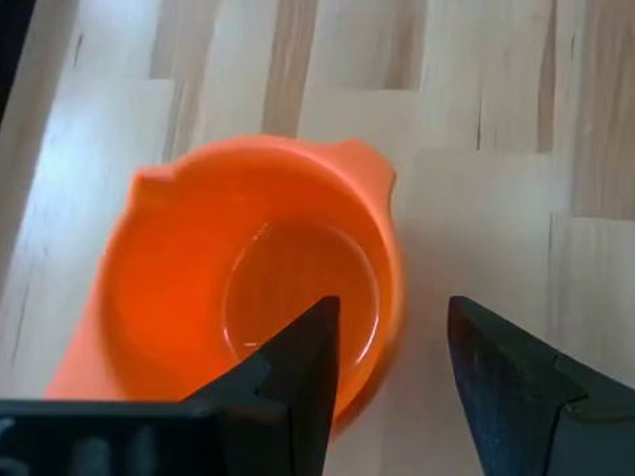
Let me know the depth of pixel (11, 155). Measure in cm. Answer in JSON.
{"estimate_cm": 20.2}
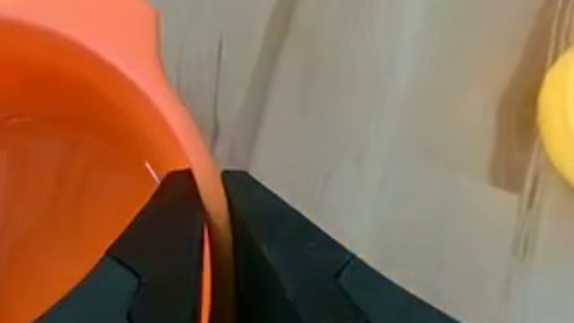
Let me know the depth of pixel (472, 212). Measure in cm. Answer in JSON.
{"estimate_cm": 20.6}
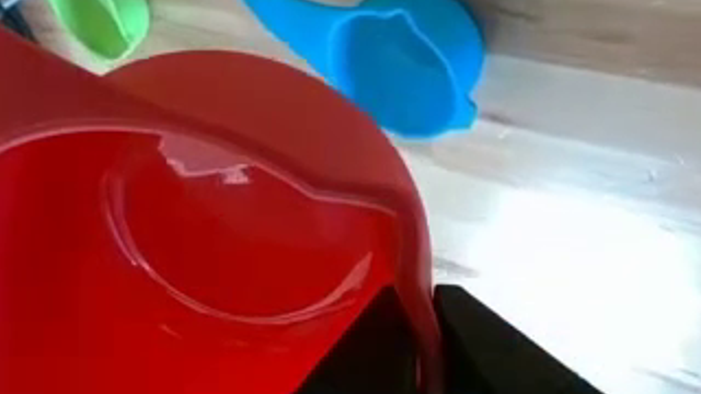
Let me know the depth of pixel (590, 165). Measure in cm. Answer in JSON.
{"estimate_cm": 35.5}
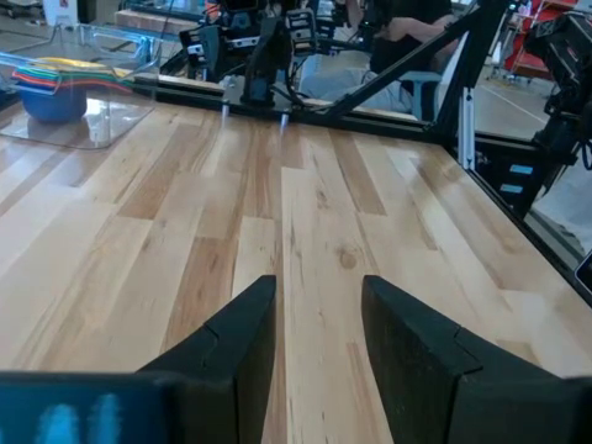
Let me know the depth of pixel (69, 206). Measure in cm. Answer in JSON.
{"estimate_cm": 40.1}
